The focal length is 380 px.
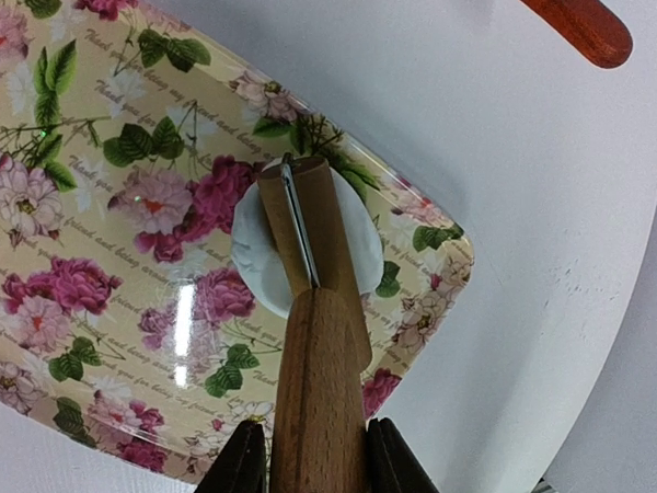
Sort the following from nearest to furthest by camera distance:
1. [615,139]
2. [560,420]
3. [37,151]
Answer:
[37,151] < [615,139] < [560,420]

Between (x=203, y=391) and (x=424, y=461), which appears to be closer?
(x=203, y=391)

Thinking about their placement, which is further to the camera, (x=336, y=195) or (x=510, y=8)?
(x=510, y=8)

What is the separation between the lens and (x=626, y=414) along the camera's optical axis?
1.026ft

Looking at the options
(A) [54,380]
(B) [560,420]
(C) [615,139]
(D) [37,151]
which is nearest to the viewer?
(D) [37,151]

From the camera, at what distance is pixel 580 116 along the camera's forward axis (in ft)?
0.733

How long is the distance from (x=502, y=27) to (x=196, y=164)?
0.622 feet

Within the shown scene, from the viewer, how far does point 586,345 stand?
0.305 metres

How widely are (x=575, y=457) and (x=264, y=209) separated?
48.2 centimetres

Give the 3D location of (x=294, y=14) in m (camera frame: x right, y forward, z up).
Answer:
(-0.015, 0.148, 0.105)

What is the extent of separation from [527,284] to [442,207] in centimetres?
10.2

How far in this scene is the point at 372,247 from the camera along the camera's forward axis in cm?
16.8

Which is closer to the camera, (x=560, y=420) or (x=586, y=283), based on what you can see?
(x=586, y=283)

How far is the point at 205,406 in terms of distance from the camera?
0.183 metres

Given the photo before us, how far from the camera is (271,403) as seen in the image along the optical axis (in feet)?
0.645

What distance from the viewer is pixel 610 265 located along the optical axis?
0.931 ft

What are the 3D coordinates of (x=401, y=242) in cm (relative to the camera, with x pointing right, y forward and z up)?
(3.8, 19.5, 0.2)

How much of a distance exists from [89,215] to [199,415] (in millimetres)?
119

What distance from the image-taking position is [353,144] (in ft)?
0.552

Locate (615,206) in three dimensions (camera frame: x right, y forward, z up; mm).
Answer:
(253, 265, 34)

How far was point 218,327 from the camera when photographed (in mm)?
173

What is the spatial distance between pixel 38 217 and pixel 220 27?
115 mm

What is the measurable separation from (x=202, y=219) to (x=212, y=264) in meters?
0.021
